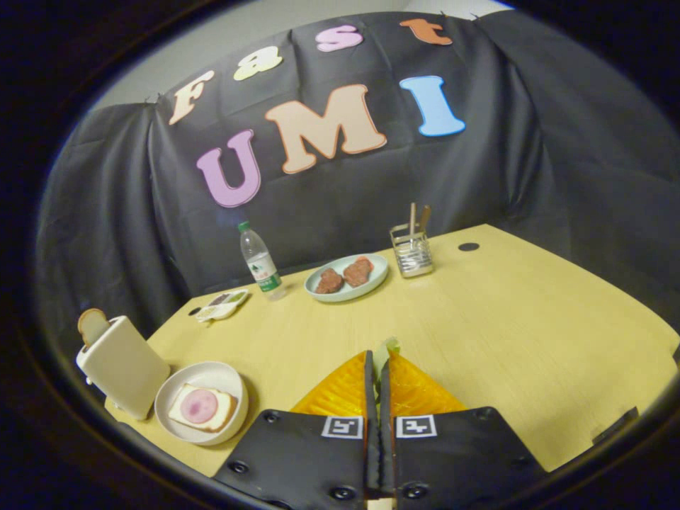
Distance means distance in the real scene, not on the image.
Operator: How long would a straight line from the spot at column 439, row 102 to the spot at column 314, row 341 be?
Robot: Around 96.4 cm.
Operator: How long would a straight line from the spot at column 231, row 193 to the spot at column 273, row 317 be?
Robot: Around 68.0 cm.
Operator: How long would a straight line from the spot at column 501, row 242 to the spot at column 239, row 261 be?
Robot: Around 100.7 cm.
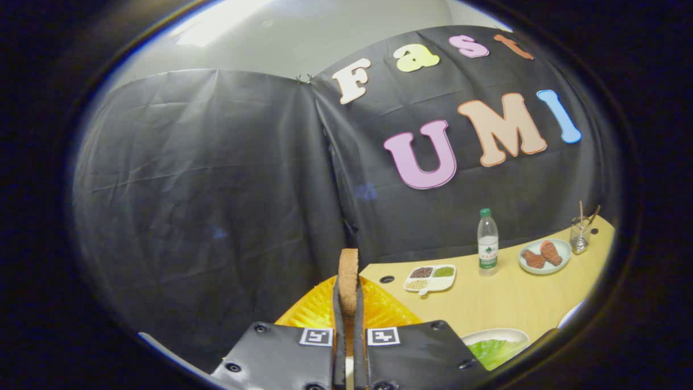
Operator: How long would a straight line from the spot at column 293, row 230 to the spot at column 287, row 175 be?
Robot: Around 30.7 cm.
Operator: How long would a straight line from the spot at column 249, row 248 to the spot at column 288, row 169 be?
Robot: Around 47.4 cm.
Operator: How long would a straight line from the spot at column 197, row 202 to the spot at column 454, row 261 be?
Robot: Around 100.0 cm.
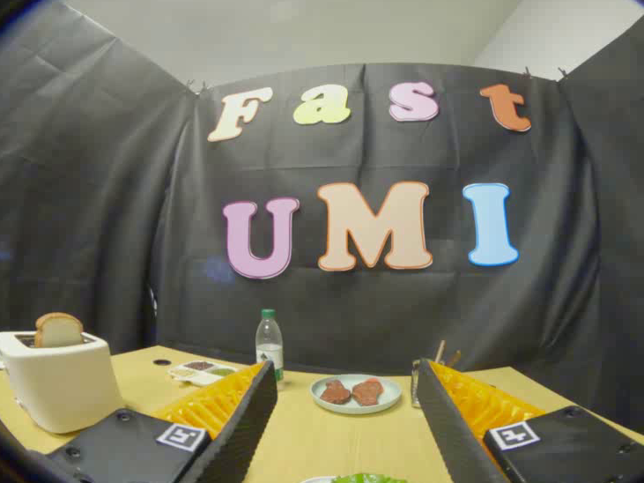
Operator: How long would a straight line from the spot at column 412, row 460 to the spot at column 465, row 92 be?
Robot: Around 149.3 cm.
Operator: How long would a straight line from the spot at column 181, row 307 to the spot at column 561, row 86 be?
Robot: Around 221.8 cm.
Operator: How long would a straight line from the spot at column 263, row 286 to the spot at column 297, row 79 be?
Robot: Around 118.4 cm.
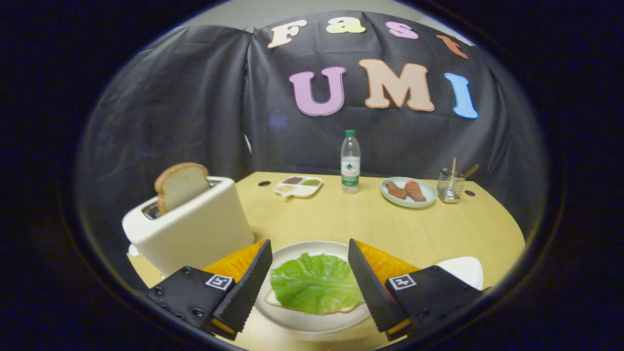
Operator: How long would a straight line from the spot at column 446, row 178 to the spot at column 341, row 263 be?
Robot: Around 50.3 cm.
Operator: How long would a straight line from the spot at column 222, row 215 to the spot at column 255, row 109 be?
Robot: Around 91.4 cm.
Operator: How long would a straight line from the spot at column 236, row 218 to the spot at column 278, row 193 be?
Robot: Around 32.4 cm.
